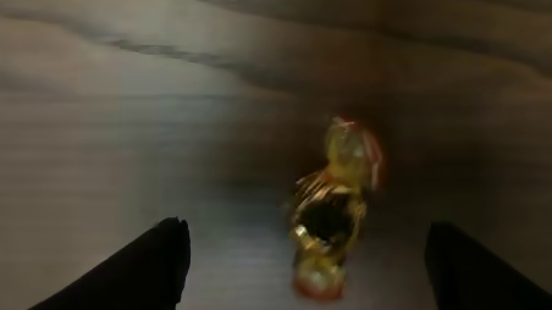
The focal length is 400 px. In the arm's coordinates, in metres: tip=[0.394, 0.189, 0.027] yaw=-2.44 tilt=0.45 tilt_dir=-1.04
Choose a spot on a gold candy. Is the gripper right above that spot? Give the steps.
Gold candy: pixel (334, 204)
Spot straight below the gripper: (316, 164)
Offset right in the image ≈ 0.005 m
Offset up in the image ≈ -0.011 m
Image right, in the arm's axes = (cos(yaw), sin(yaw)) = (cos(-2.44), sin(-2.44)) = (-0.764, -0.645)
Image up, in the arm's axes = (-sin(yaw), cos(yaw)) = (0.645, -0.764)
Move = offset right × image right + offset up × image up = 0.005 × (-0.764, -0.645) + (-0.011) × (0.645, -0.764) = (-0.011, 0.005) m
Target = tip + move = (0.394, 0.189) + (-0.011, 0.005) = (0.383, 0.194) m
Distance to move = √((-0.011)² + 0.005²) = 0.012 m
Lined up (within 0.02 m)? 0.012 < 0.02, so yes
